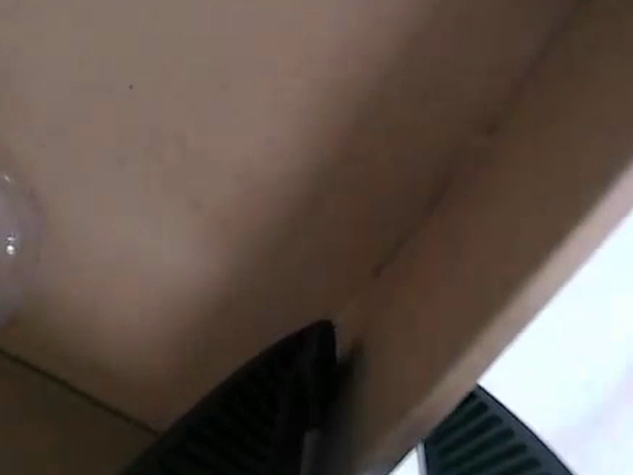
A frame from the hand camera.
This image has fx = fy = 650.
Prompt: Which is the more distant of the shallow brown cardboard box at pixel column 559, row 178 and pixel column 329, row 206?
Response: pixel column 329, row 206

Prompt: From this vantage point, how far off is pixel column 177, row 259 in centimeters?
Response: 14.9

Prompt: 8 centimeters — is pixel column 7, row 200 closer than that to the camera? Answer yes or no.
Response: no

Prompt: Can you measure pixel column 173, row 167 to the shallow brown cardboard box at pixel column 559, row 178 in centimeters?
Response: 8.2

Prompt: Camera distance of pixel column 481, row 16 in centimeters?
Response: 12.2

